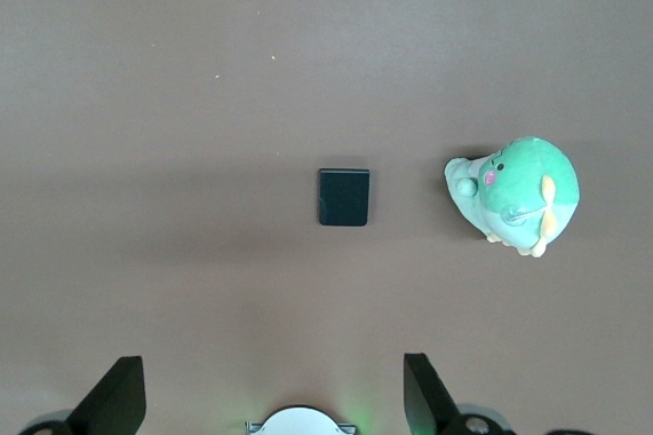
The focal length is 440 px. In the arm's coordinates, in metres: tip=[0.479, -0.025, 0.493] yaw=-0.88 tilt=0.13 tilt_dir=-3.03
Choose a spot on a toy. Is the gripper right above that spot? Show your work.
Toy: pixel (518, 194)
Spot straight below the gripper: (317, 165)
Gap right in the image ~ 0.221 m
Gap up in the image ~ -0.007 m
Image right, in the arm's axes = (cos(yaw), sin(yaw)) = (cos(-0.88), sin(-0.88)) = (0.637, -0.771)
Image up, in the arm's axes = (-sin(yaw), cos(yaw)) = (0.771, 0.637)
Move = gap right * image right + gap up * image up = 0.221 * (0.637, -0.771) + (-0.007) * (0.771, 0.637) = (0.135, -0.175) m
New position = tip + move = (0.479, -0.025) + (0.135, -0.175) = (0.614, -0.200) m
Distance to move = sqrt(0.135**2 + (-0.175)**2) = 0.221 m
Lined up (within 0.02 m)? 0.221 >= 0.02, so no
